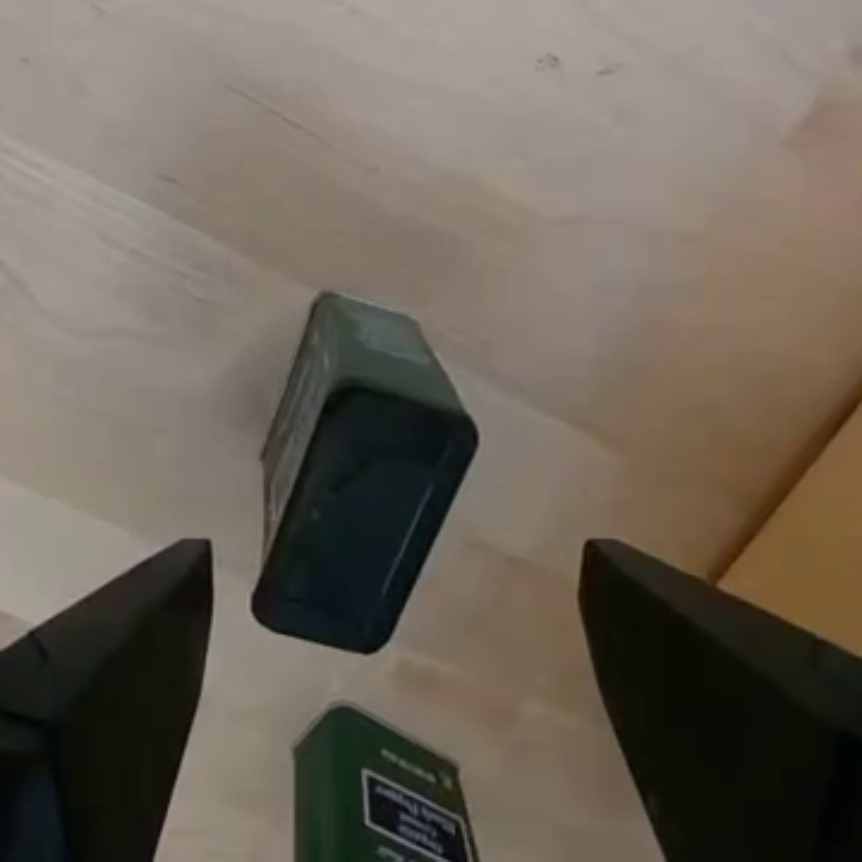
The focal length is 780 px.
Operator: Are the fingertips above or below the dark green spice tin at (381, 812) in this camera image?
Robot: above
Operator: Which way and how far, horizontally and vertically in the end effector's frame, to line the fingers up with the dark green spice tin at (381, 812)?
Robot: 0.7 cm right and 13.9 cm down
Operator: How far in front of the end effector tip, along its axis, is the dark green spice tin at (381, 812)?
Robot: 8.8 cm
